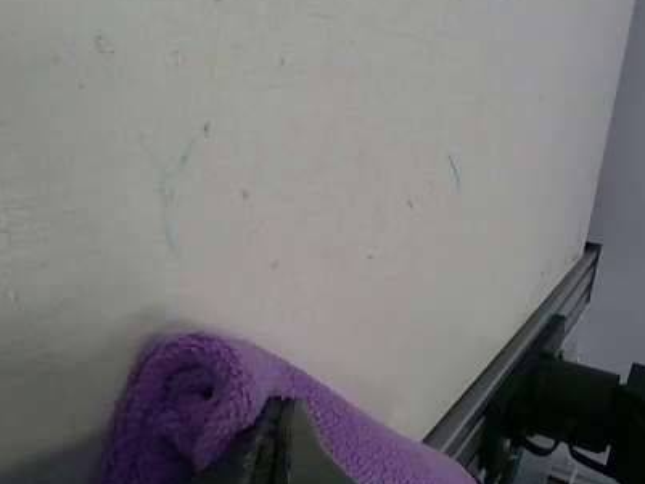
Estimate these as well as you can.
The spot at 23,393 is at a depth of 104 millimeters.
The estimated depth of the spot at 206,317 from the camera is 144 millimeters.
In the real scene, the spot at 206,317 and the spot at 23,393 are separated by 47 millimeters, point to point.
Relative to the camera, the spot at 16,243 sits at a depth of 99 millimeters.
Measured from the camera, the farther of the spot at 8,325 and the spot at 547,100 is the spot at 547,100.
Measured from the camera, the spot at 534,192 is 405 millimeters away.
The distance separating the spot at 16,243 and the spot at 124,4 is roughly 45 millimeters.
